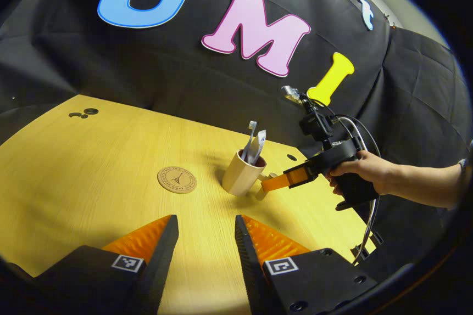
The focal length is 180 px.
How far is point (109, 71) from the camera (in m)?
0.51
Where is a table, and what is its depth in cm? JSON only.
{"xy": [78, 185], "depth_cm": 25.9}
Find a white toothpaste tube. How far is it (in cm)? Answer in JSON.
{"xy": [260, 144], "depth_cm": 38.5}
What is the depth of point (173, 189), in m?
0.36
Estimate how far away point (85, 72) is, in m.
0.48
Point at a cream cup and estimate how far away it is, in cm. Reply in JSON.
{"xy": [241, 175], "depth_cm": 38.5}
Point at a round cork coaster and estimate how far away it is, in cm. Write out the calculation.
Pixel: (177, 179)
Edges: (157, 180), (196, 180)
Apparent size = 196 - 157 = 39 px
Real size ≈ 9.1 cm
Distance from the camera = focal length × real size / apparent size = 180 × 9.1 / 39 = 42.0 cm
